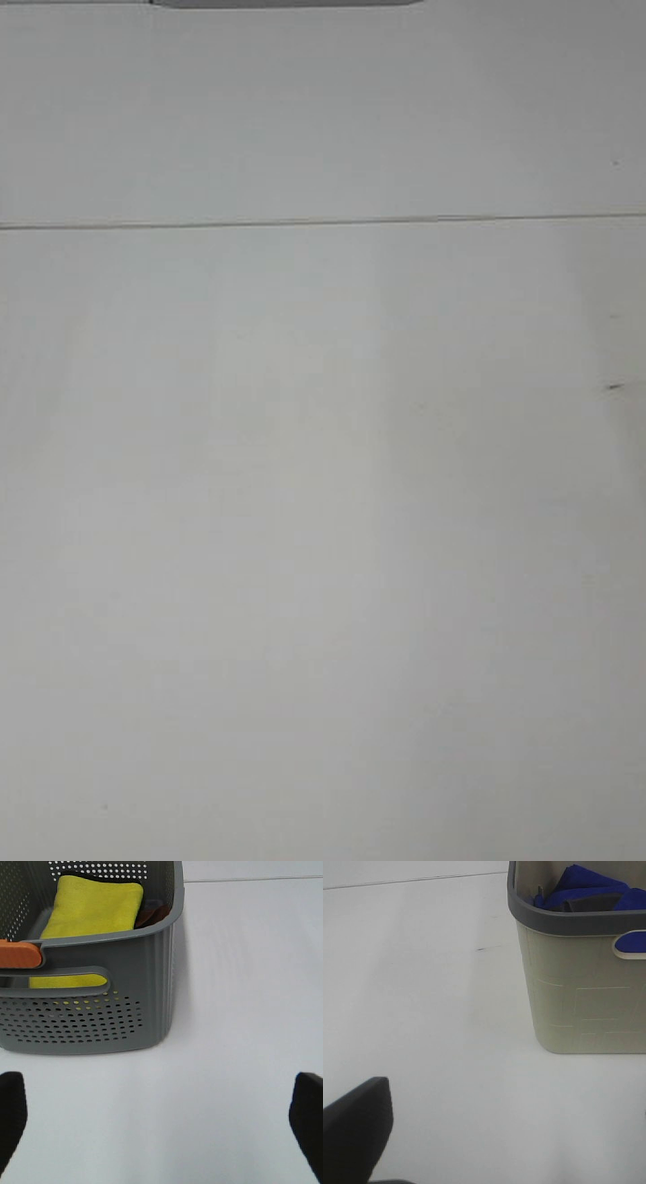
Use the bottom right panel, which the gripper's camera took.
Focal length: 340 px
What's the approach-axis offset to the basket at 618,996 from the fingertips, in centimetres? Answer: Something like 18.8 centimetres.
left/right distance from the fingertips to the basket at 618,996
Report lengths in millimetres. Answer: My estimate is 96 millimetres to the right.
